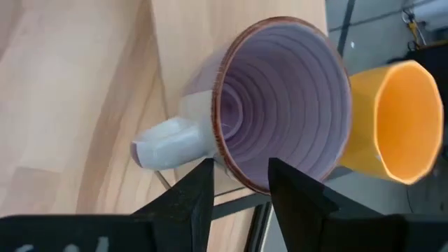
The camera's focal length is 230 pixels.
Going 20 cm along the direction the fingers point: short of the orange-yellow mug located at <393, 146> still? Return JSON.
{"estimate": false}
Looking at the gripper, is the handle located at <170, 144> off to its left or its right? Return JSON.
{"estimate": "left"}
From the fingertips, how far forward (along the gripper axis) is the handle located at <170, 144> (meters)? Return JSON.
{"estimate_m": 0.007}
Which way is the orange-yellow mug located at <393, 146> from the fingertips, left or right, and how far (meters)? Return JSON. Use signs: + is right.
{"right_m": 0.131}
